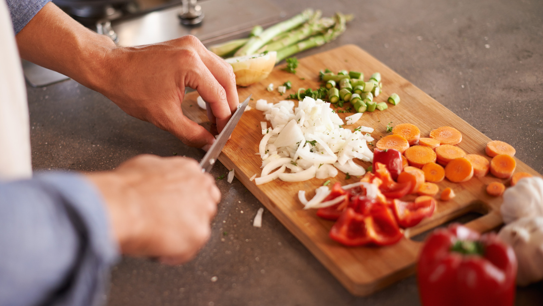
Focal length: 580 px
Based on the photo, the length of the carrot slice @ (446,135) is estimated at 3 cm.
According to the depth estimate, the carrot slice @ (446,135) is 59 cm from the camera.
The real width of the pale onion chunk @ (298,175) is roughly 1 cm.
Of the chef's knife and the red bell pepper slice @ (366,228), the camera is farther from the chef's knife.
